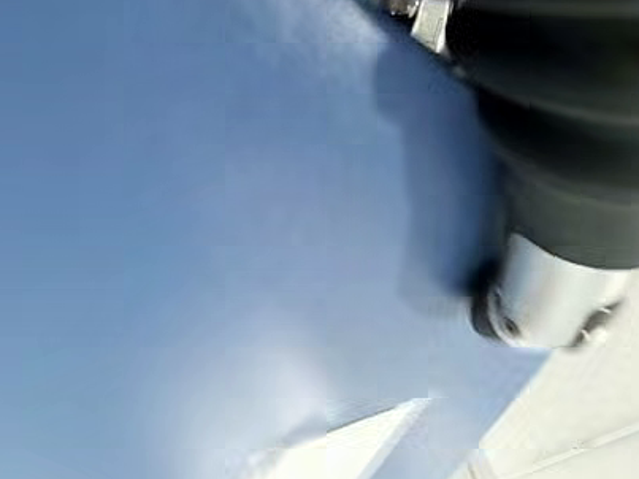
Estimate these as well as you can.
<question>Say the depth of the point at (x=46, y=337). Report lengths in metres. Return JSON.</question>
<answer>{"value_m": 0.082}</answer>
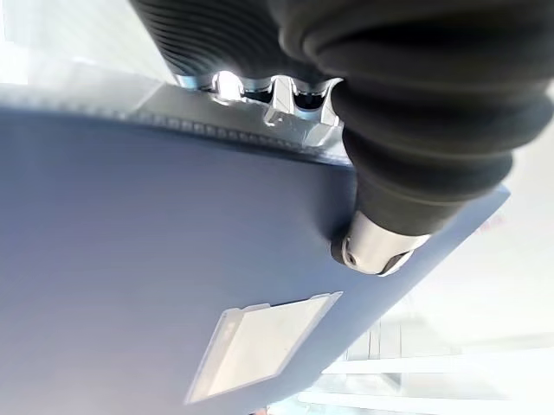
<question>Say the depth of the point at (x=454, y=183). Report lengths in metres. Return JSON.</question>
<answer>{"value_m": 0.062}</answer>
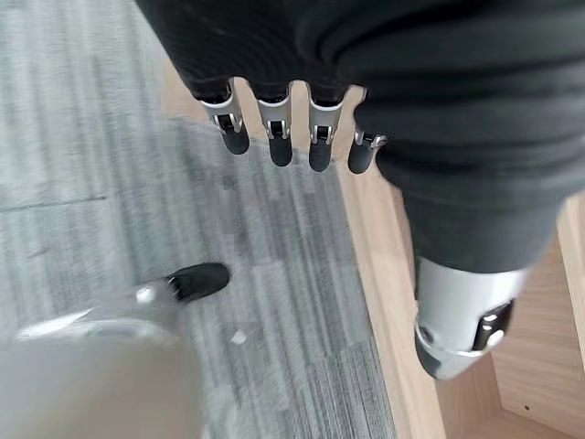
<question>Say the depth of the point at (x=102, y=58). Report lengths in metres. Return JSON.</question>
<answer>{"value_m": 0.540}</answer>
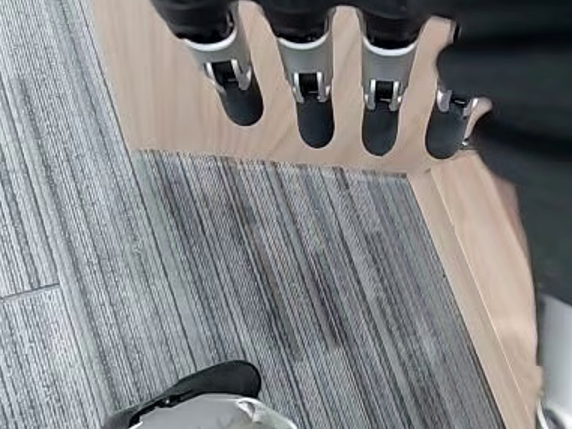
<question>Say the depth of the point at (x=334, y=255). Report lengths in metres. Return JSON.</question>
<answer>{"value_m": 0.673}</answer>
